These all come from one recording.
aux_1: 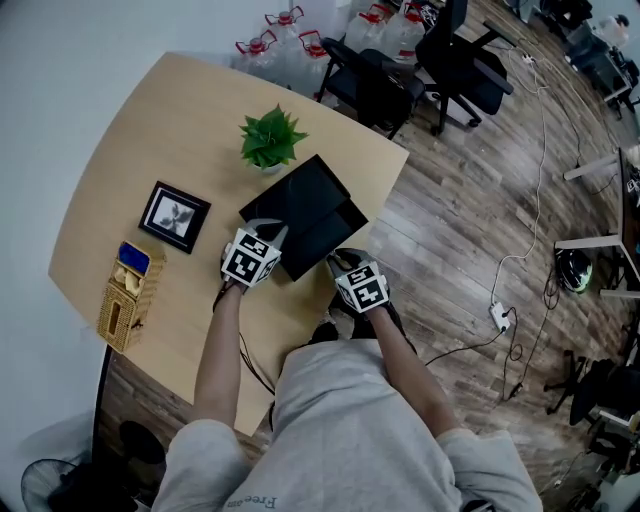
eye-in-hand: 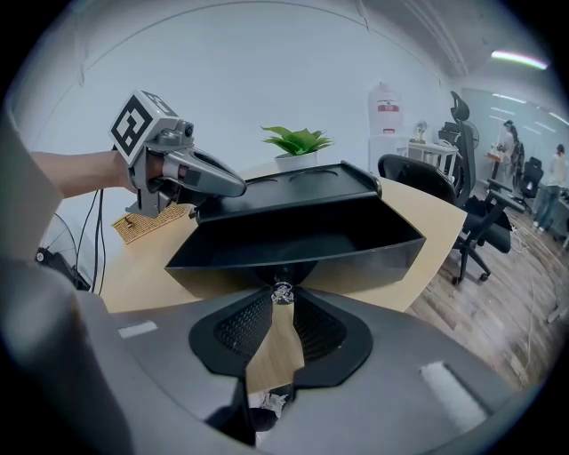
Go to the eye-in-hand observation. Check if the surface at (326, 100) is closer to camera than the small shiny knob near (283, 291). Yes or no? no
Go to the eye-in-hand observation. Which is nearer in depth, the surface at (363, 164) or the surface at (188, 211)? the surface at (188, 211)
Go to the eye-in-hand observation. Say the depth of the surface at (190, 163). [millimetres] approx. 134 mm
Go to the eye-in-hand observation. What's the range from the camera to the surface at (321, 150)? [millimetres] approx. 1004 mm
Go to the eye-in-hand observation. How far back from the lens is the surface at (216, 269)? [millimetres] approx. 113 mm
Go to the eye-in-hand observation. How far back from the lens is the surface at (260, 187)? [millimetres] approx. 223 mm
